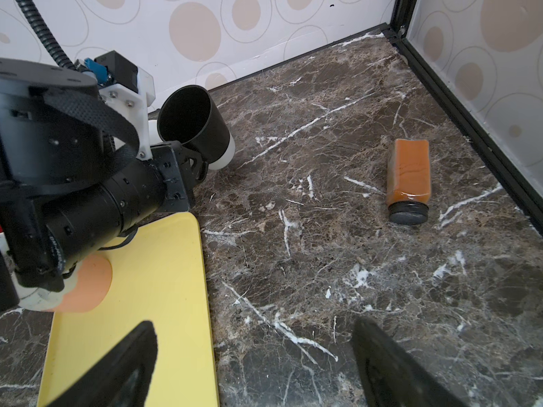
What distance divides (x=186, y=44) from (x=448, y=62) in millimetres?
518

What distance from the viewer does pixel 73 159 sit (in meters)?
0.122

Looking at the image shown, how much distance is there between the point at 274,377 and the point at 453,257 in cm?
25.8

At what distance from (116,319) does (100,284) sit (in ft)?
0.192

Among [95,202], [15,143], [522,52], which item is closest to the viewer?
[15,143]

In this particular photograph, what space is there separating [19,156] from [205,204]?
0.290m

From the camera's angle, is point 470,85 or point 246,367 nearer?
point 246,367

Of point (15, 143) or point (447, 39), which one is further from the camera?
point (447, 39)

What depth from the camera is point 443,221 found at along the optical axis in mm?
315

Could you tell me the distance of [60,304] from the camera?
30.0cm

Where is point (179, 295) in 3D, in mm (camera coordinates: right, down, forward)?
(-140, 130, 336)

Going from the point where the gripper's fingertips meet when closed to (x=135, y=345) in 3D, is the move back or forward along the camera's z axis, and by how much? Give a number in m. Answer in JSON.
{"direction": "back", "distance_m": 0.019}

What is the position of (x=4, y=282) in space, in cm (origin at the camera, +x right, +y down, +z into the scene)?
(-14.6, 4.0, 11.4)

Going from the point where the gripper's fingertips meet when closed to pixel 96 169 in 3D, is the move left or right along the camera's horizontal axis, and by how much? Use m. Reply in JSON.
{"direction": "left", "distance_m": 0.103}

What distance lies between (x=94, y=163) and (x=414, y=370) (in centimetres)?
17.8

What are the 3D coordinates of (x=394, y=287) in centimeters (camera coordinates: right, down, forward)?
(15.0, 9.7, 29.4)

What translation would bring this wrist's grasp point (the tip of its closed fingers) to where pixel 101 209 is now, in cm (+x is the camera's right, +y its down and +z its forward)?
(-11.9, -4.5, 6.6)

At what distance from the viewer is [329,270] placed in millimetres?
315

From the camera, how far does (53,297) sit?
0.289 m

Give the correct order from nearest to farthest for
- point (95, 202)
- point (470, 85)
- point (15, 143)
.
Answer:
point (15, 143) < point (95, 202) < point (470, 85)

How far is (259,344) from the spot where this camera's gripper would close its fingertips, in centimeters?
23.3

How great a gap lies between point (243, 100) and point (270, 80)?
0.241 ft

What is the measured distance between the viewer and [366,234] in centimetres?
32.7

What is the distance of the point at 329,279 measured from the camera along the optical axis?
12.25 inches

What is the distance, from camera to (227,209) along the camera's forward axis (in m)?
0.384

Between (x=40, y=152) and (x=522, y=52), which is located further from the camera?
(x=522, y=52)

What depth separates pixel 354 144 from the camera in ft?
1.276
